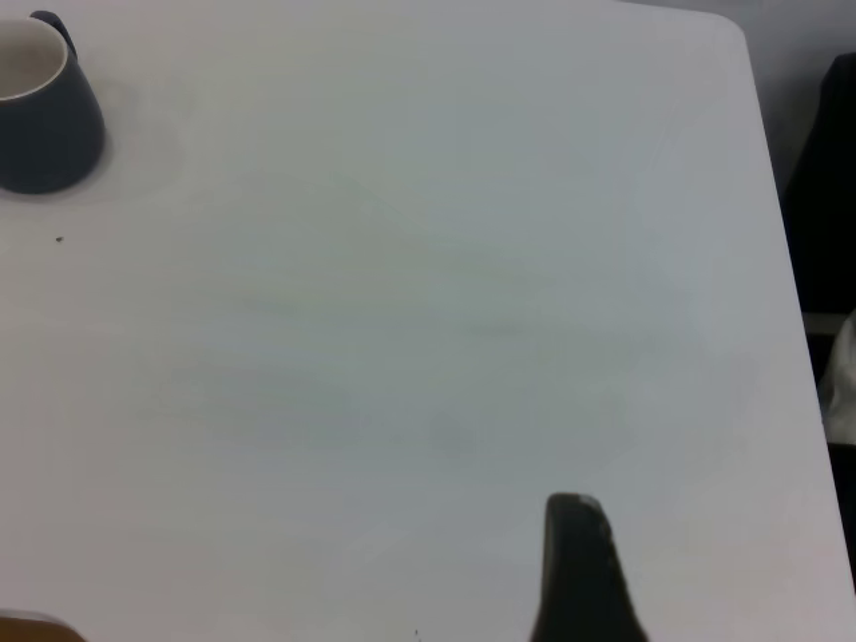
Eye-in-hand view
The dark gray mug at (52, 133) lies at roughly 53.3 cm from the camera.
